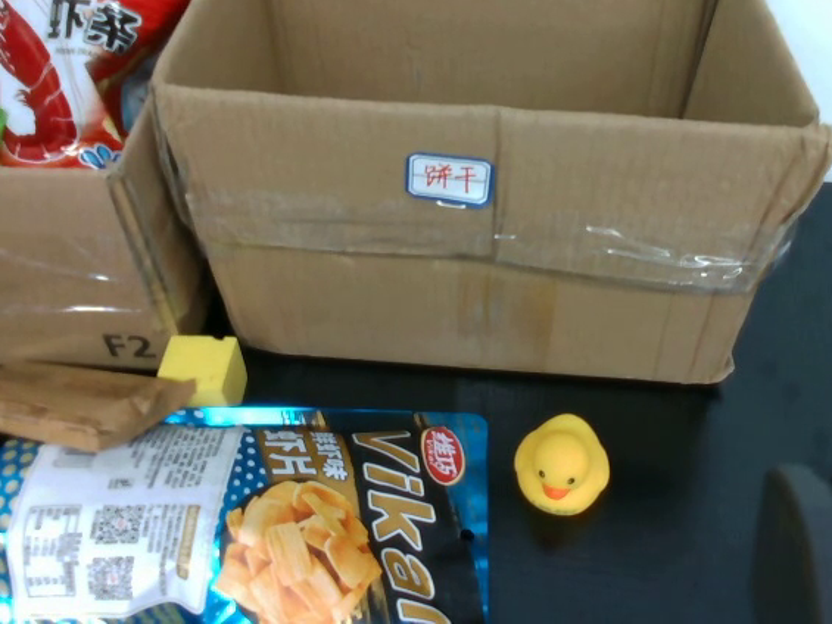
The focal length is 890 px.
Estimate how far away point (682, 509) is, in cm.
45.7
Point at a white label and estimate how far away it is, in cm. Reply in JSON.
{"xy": [452, 181], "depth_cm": 39.3}
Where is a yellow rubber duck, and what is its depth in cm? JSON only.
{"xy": [561, 461], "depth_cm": 42.9}
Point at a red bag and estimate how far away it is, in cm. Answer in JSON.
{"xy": [90, 9], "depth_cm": 50.3}
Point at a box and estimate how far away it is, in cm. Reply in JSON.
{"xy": [522, 144], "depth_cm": 37.5}
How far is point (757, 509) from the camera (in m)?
0.458
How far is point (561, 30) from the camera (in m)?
0.554
